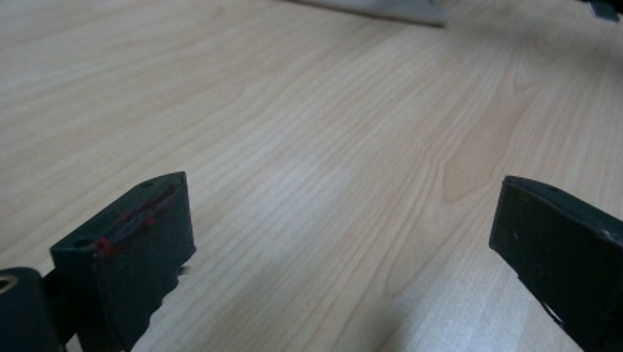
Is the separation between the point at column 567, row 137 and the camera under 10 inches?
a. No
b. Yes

b

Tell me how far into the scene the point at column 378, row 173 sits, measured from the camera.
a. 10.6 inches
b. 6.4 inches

b

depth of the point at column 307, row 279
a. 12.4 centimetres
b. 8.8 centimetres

a

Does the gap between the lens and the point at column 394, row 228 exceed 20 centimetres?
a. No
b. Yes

a

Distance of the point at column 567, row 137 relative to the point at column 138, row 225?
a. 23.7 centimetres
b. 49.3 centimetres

a

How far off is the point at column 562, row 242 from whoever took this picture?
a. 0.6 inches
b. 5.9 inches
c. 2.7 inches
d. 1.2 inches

c

